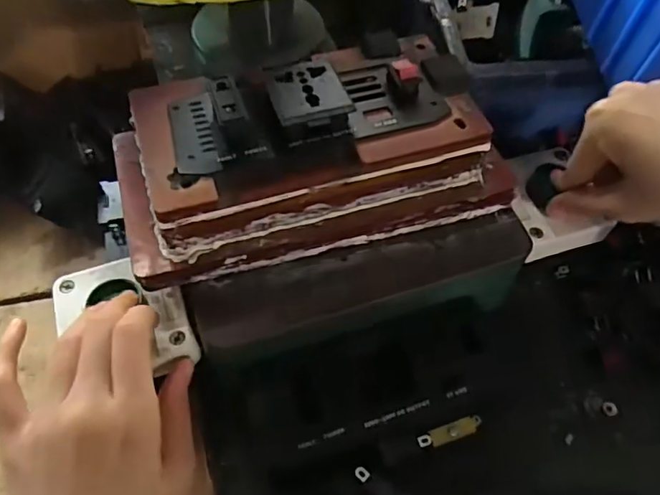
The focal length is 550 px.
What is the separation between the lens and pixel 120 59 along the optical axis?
1.354 ft

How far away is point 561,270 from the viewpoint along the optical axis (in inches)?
14.65

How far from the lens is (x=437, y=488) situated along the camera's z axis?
0.286 m

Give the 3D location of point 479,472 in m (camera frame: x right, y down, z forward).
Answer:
(0.081, 0.122, 0.301)

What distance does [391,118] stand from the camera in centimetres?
29.5

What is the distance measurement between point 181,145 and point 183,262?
59 millimetres

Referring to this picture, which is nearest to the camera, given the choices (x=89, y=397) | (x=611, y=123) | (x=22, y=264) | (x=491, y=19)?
(x=89, y=397)

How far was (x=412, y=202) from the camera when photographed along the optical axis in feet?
1.011

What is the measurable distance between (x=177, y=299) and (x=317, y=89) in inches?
5.31

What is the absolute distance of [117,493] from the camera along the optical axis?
0.742 ft

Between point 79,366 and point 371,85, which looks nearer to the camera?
point 79,366

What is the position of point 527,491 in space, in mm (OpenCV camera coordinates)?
(109, 134, 307)

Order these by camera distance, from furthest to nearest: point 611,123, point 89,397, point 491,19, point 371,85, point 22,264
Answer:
point 491,19 → point 22,264 → point 371,85 → point 611,123 → point 89,397

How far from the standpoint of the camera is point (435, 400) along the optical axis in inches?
12.06

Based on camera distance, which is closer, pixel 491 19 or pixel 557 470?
pixel 557 470

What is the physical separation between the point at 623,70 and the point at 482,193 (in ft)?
0.366

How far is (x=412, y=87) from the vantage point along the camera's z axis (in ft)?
0.985

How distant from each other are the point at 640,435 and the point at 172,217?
0.292 meters

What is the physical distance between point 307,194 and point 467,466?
0.169 m

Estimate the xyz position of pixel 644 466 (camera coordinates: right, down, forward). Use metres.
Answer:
(0.180, 0.125, 0.319)

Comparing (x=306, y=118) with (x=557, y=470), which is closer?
(x=306, y=118)

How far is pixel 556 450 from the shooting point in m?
0.325
